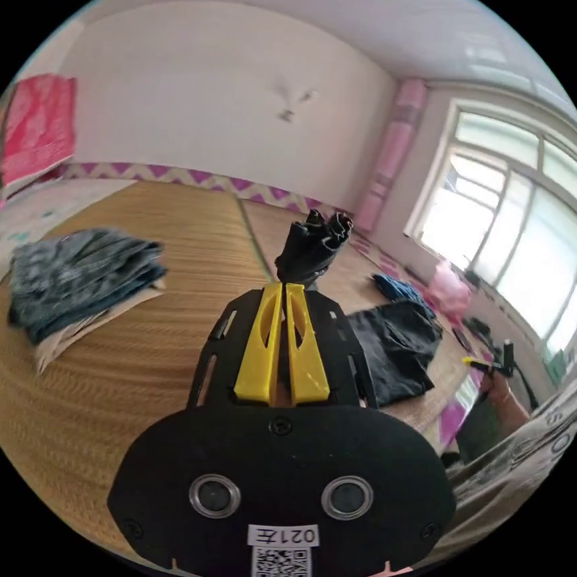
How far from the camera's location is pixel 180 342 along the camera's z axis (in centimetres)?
47.7

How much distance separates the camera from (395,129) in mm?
2082

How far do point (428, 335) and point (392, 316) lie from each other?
0.918 ft

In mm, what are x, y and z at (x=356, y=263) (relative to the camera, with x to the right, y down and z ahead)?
(646, -231, 1714)

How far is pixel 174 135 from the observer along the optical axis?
64.98 inches

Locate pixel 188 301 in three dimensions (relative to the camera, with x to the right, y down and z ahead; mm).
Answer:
(-351, 48, 609)

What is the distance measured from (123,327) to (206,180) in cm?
246.1

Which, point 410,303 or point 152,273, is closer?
point 152,273

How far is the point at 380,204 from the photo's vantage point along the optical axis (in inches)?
109.66

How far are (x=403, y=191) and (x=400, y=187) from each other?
91 mm

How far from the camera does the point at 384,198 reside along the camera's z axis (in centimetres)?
273.6

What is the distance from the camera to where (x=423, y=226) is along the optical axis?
2.34m

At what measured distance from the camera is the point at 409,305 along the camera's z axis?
43.43 inches

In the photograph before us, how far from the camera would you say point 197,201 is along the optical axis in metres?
1.62

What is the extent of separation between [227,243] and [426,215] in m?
2.82

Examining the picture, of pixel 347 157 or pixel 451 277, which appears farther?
pixel 347 157

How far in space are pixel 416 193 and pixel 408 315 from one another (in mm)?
2334

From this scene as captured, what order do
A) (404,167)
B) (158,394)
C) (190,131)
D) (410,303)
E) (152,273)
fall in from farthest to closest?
(404,167), (190,131), (410,303), (152,273), (158,394)

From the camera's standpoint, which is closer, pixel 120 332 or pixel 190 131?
pixel 120 332

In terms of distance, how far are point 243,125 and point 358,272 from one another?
234.2 centimetres

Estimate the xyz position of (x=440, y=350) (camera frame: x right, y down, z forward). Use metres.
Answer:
(1.001, 0.411, 0.969)

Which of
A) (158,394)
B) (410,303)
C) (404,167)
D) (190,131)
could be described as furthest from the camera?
(404,167)

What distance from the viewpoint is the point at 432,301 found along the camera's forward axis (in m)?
1.60
